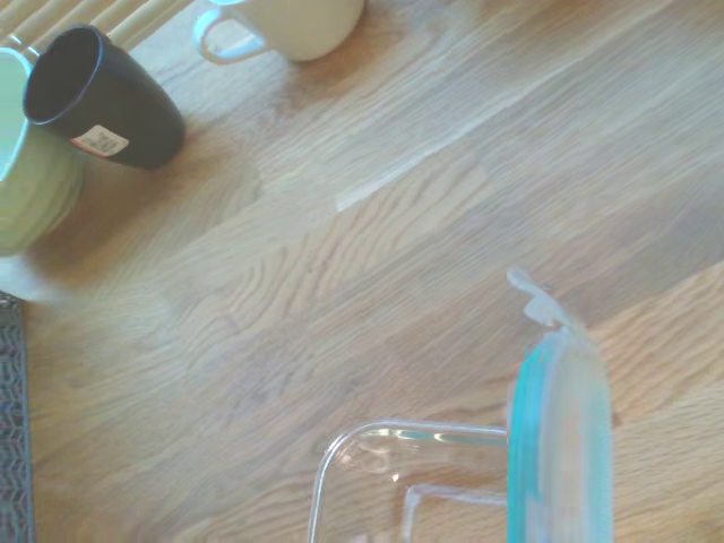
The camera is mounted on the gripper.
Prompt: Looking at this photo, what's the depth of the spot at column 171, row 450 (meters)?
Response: 0.460 m, roughly.

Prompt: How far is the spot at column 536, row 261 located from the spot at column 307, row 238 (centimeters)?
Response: They're about 16.4 cm apart.

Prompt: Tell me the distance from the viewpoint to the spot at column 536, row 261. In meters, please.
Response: Depth: 0.381 m.

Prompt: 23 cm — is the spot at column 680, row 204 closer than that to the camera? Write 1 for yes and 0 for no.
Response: 0

